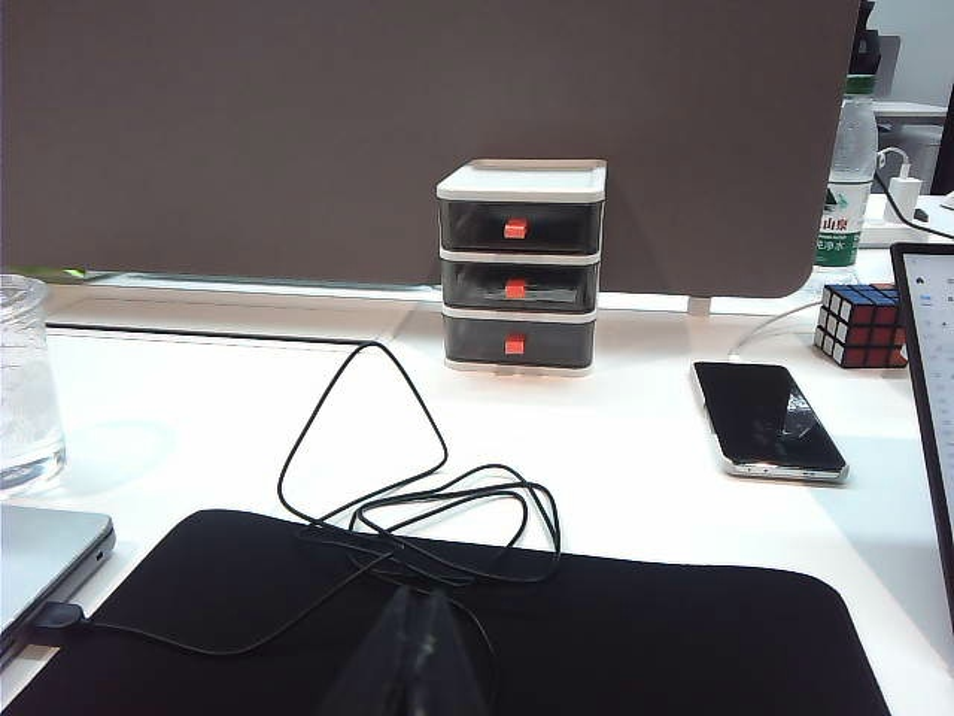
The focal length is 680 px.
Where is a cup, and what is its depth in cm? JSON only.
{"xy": [32, 433], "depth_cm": 42.7}
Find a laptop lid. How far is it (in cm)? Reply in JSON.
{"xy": [921, 264], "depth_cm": 37.5}
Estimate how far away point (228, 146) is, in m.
0.724
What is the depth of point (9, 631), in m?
0.302
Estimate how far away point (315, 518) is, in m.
0.393
